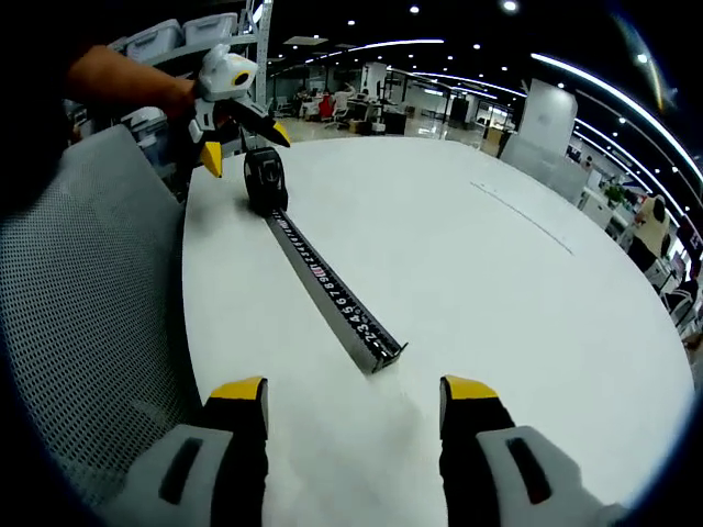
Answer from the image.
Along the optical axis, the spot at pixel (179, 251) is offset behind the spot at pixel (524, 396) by 11 centimeters.
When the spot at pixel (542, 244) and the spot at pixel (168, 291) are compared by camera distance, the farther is the spot at pixel (542, 244).
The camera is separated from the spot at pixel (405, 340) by 18 centimeters.
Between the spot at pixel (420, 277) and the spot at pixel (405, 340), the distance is 8 centimeters.
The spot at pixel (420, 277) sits 23 centimeters from the camera.
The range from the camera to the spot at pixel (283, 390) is 14 centimeters.
